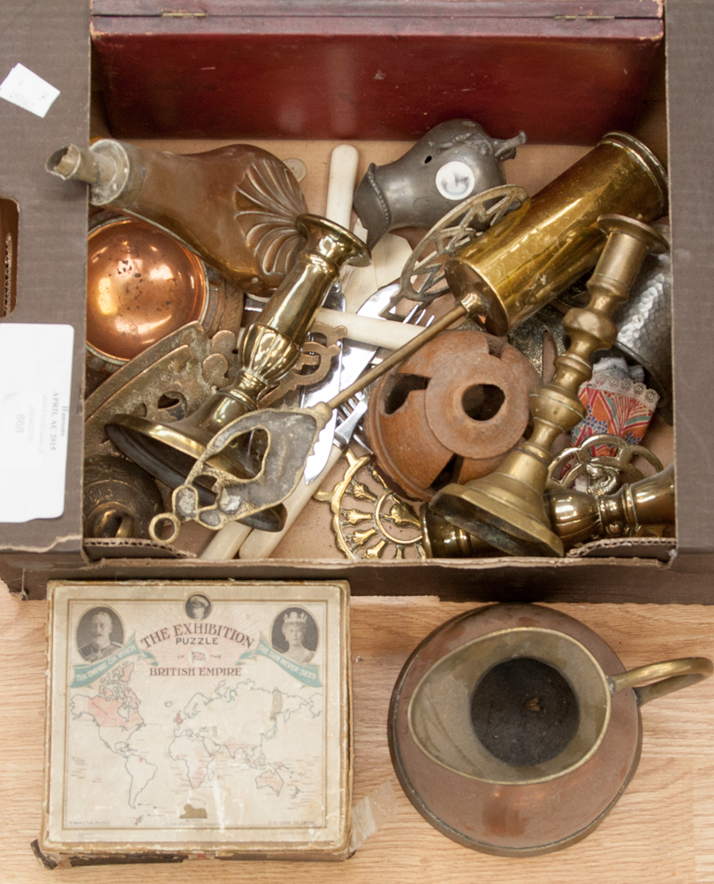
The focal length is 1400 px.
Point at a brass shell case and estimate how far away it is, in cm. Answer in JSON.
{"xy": [557, 232], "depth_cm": 86.1}
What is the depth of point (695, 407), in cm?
76.3
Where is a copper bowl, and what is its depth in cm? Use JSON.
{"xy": [140, 290], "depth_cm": 91.2}
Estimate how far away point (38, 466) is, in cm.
76.4
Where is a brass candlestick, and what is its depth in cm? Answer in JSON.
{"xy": [551, 408], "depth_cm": 82.7}
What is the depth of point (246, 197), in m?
0.88
